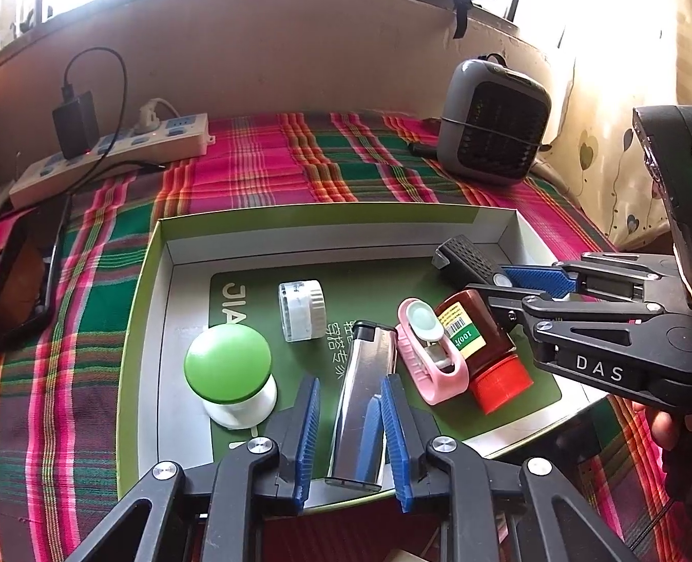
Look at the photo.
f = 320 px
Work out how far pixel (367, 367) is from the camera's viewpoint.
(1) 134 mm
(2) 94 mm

1

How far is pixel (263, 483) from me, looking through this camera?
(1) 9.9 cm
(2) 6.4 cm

2

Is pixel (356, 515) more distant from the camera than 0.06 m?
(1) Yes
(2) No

1

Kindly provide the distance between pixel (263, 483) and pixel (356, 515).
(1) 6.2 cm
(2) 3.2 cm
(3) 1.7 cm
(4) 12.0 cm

1

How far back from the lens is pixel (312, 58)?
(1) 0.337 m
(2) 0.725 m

1

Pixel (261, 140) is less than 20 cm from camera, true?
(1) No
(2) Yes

1

